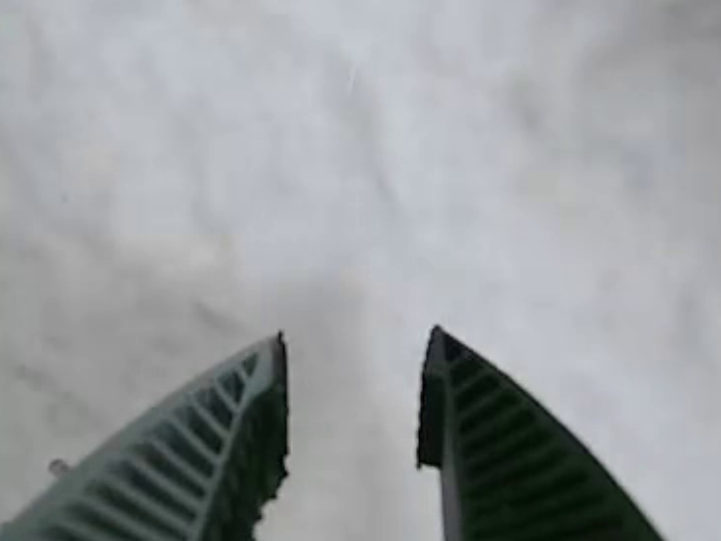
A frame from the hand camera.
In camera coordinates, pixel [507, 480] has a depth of 103 mm.
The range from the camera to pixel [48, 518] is 95 mm.
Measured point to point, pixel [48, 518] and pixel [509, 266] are 75 mm apart.
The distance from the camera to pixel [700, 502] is 140 mm.
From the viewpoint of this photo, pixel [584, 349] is 139 mm away.
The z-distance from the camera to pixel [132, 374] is 150 mm.
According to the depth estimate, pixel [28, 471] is 156 mm from the camera.
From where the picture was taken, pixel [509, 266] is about 138 mm away.
